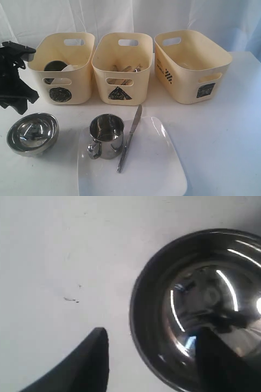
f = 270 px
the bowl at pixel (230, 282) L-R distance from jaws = right 2 inches
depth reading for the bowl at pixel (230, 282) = 7 inches
